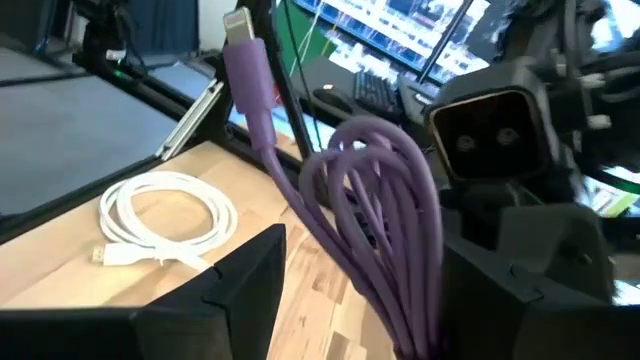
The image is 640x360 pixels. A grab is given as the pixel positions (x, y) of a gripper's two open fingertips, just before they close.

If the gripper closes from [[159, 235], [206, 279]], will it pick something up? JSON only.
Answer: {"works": true}

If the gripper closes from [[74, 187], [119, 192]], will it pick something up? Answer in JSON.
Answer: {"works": false, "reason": "finger_hits_object"}

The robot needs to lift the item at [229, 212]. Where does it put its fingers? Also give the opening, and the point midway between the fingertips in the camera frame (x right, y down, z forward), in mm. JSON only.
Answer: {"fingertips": [[90, 198], [141, 210]], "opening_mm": 53, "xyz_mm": [-243, 28, 371]}

